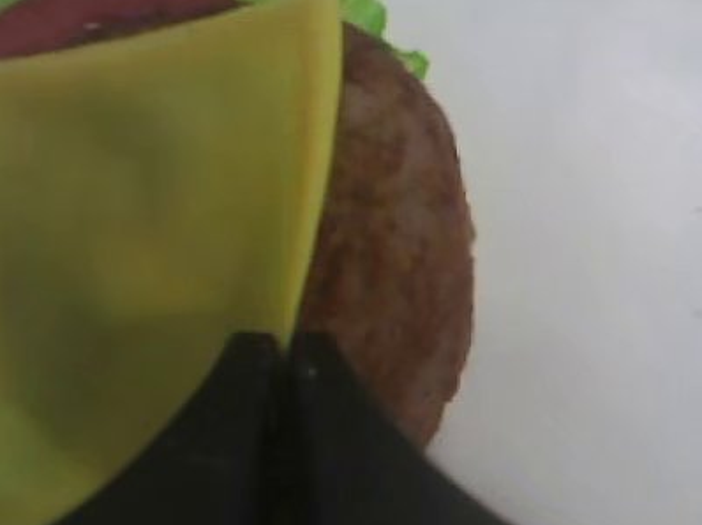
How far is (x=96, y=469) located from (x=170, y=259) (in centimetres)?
3.9

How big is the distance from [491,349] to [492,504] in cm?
3.4

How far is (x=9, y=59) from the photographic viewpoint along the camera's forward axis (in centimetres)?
15.0

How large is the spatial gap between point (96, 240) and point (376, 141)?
4.9 cm

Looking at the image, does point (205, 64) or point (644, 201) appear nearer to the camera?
point (205, 64)

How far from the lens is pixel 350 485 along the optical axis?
7.9 cm

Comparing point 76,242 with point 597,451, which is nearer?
point 76,242

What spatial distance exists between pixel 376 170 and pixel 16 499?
0.084 m

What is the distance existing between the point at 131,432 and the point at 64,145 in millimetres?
50

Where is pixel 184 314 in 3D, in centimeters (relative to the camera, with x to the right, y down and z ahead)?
(-2.7, 0.9, 14.0)

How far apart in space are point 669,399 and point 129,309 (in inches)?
4.44

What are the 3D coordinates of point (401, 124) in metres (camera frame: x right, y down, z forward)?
(0.008, -0.022, 0.139)

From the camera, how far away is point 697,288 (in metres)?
0.182

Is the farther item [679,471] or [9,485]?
[679,471]

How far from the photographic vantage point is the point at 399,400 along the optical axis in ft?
0.474

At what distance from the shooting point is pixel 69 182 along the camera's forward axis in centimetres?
14.1

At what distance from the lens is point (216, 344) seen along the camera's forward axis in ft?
0.458

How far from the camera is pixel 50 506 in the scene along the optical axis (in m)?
0.148

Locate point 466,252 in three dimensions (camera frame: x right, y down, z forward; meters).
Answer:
(0.019, -0.002, 0.147)

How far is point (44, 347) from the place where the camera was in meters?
0.145

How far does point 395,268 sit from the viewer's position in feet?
0.464
